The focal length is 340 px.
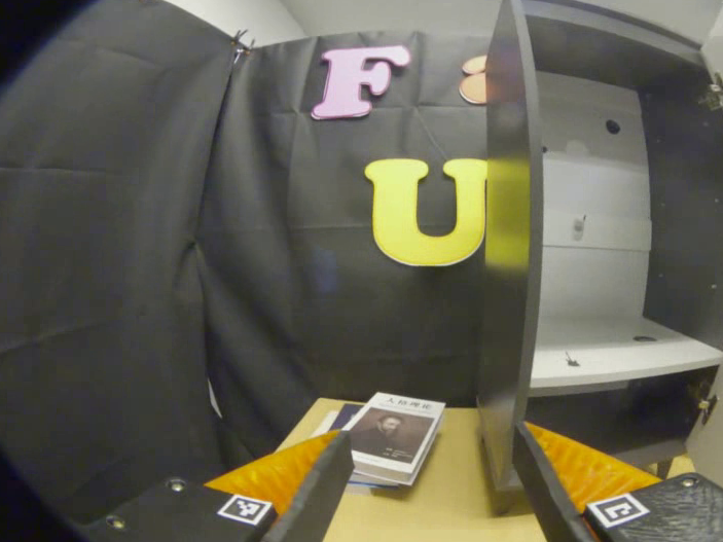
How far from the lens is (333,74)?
886 mm

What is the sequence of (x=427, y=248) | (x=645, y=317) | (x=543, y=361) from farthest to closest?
(x=427, y=248) → (x=645, y=317) → (x=543, y=361)

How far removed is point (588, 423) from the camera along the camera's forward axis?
458 mm

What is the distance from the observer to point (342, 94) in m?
0.88

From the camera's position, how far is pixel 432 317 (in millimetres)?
834

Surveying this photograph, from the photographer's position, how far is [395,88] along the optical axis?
0.86 meters

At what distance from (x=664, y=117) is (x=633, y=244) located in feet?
1.15

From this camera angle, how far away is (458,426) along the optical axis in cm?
72.6

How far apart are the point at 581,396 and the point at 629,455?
239 mm

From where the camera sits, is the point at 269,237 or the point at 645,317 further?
the point at 269,237

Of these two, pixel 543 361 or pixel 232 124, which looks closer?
pixel 543 361

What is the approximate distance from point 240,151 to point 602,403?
48.08 inches

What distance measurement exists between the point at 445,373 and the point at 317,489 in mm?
816

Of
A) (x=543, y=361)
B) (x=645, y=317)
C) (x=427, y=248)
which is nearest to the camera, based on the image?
(x=543, y=361)

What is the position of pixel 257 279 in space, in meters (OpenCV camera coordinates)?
(-0.295, 0.024, 0.893)

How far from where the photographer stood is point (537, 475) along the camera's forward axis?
0.09 meters

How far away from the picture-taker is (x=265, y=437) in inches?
35.90

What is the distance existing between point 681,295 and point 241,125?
4.131 feet

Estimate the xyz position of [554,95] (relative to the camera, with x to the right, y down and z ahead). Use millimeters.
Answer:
(409, -468, 549)

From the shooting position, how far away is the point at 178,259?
0.82 metres

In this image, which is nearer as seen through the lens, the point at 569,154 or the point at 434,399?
the point at 569,154

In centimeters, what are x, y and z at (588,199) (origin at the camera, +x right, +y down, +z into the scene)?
(46.7, -18.1, 55.4)

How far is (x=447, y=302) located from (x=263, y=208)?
0.59m
